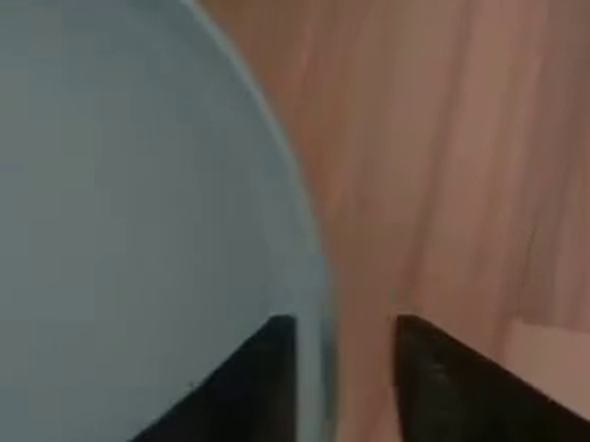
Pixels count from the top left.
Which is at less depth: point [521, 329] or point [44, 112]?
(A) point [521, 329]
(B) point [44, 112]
B

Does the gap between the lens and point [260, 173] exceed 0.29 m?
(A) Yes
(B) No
B

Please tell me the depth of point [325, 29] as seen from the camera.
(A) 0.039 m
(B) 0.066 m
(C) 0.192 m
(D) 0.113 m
C

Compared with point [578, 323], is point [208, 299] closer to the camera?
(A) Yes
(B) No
A

